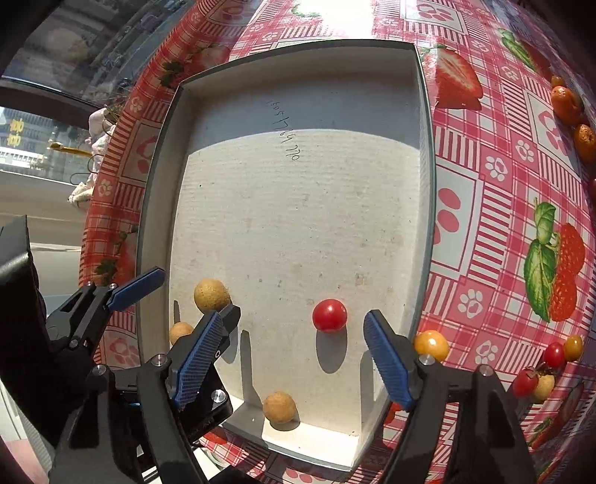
Where the red cherry tomato seen at (330, 315) is the reference, is the tan round fruit seen at (211, 295) right or left of it in the photo?
Left.
Along the horizontal axis of the image, is the shallow white cardboard box seen at (298, 223) left or right of the yellow tomato seen at (431, 345)?
Left.
Picture-wise, does getting the yellow tomato seen at (431, 345) to the shallow white cardboard box seen at (298, 223) require moving it down or up?
Up.
Does the red cherry tomato seen at (330, 315) exceed the width that fits between gripper fingers opened to 0.0084 metres? Write 1 for yes and 0 for no.
1
